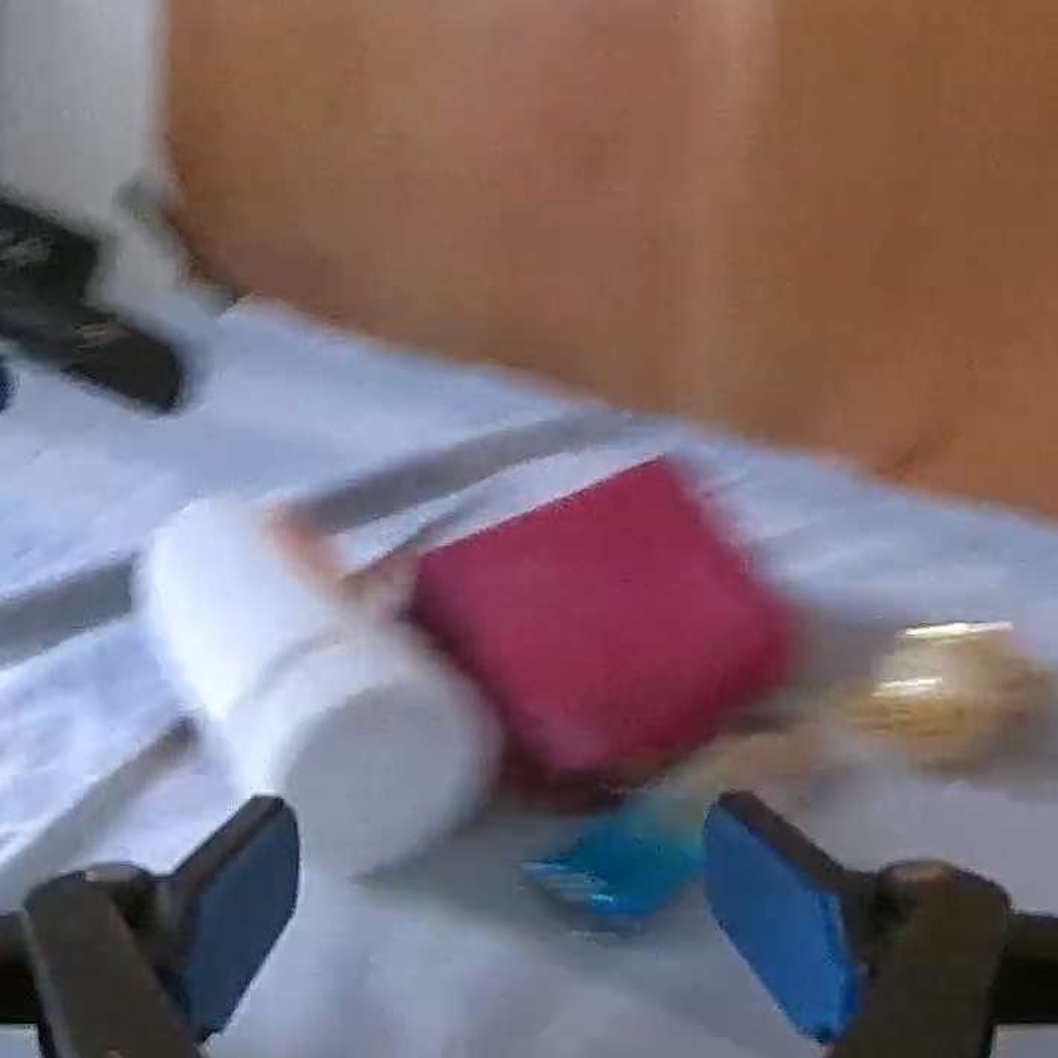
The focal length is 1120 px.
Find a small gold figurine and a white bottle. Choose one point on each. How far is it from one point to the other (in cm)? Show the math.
Small gold figurine: at (945, 677), depth: about 24.9 cm
White bottle: at (327, 692), depth: about 20.6 cm
Difference in the image plane: about 13.7 cm
Depth difference = 24.9 - 20.6 = 4.3 cm
Distance = sqrt(difference in the image plane^2 + depth difference^2) = sqrt(13.7^2 + 4.3^2) = 14.4 cm
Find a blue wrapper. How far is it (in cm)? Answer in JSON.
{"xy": [610, 863], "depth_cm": 21.4}
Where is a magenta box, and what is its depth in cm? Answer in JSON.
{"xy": [610, 632], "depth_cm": 25.7}
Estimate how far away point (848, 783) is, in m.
0.254
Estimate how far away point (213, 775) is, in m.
0.250
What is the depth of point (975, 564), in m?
0.363
